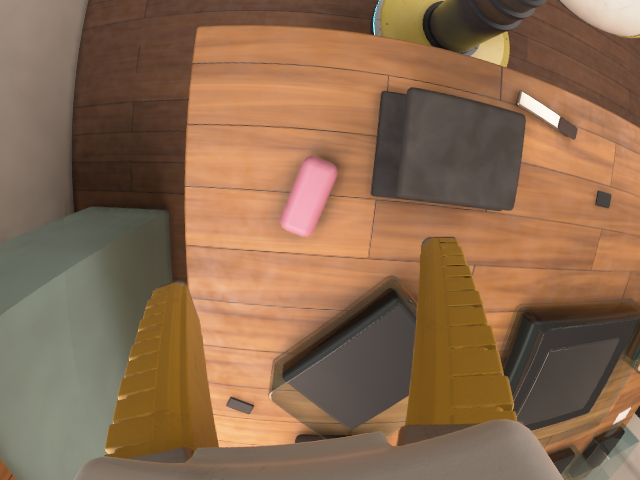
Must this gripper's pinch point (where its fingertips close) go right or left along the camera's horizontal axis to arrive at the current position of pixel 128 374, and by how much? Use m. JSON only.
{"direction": "left", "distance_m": 0.052}

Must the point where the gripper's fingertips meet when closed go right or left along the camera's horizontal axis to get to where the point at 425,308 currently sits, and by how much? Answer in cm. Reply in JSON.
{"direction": "right", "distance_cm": 4.2}

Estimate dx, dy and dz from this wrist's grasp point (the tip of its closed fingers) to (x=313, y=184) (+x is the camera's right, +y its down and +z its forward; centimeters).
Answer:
(-0.1, -9.6, 25.6)

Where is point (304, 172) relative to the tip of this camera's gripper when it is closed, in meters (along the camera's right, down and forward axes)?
(-0.013, -0.111, 0.252)

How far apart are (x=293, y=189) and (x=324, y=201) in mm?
45

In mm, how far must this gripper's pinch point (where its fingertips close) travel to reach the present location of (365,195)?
312

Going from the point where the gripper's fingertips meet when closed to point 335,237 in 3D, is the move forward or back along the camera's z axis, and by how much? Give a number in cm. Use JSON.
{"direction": "forward", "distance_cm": 30.7}

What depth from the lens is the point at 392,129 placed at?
1.378 ft

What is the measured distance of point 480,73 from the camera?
408mm

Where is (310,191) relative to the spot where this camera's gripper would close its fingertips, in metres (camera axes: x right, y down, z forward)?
(-0.005, -0.087, 0.258)

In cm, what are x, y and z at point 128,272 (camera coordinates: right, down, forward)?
(-59.2, 10.0, 88.4)

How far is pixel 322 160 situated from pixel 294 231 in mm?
103

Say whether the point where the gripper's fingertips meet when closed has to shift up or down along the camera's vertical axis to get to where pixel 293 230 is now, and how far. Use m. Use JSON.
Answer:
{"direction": "up", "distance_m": 0.036}

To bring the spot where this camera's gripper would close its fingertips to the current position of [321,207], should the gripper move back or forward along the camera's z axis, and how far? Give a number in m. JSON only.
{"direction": "forward", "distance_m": 0.270}

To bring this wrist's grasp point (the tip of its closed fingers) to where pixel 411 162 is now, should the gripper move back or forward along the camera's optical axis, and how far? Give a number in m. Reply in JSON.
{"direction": "forward", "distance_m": 0.209}

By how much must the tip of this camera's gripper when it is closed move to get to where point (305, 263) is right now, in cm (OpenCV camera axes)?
(-1.4, 1.2, 31.7)

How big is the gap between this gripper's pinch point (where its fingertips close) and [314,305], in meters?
0.347

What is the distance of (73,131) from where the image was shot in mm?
1061

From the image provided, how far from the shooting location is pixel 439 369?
0.070 m

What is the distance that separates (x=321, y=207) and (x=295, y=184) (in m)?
0.047
